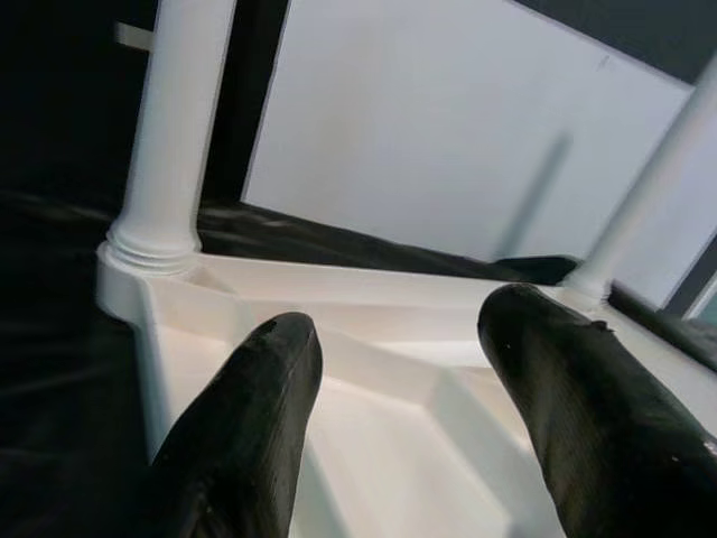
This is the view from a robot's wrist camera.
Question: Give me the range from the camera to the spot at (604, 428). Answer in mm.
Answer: 61 mm

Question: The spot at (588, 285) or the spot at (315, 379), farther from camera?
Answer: the spot at (588, 285)

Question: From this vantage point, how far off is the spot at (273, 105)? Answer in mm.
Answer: 528 mm

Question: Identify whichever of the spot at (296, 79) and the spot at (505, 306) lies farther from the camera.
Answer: the spot at (296, 79)

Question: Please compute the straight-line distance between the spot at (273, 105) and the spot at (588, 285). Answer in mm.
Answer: 450 mm

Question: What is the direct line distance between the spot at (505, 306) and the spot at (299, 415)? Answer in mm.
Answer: 47 mm

